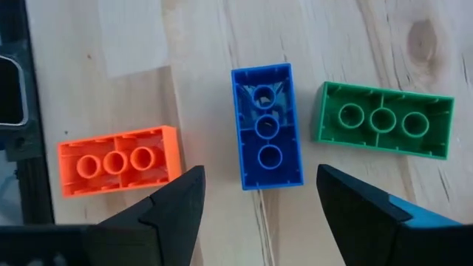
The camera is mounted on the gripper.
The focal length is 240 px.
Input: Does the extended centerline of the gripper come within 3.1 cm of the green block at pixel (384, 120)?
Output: no
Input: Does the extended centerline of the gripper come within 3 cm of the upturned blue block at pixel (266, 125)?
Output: yes
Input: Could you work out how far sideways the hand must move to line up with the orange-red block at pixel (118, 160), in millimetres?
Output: In the left-right direction, the orange-red block at pixel (118, 160) is displaced from the claw by 81 mm to the left.
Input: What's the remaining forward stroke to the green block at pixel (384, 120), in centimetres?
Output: The axial distance from the jaws to the green block at pixel (384, 120) is 2.4 cm.
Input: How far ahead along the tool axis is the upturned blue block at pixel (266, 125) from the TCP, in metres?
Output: Measured along the approach axis, the fingertips are short of the upturned blue block at pixel (266, 125) by 0.026 m.
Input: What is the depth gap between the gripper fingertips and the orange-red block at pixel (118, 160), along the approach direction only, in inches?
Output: Along the tool axis, the orange-red block at pixel (118, 160) sits beyond the tool tip by 1.1 in.
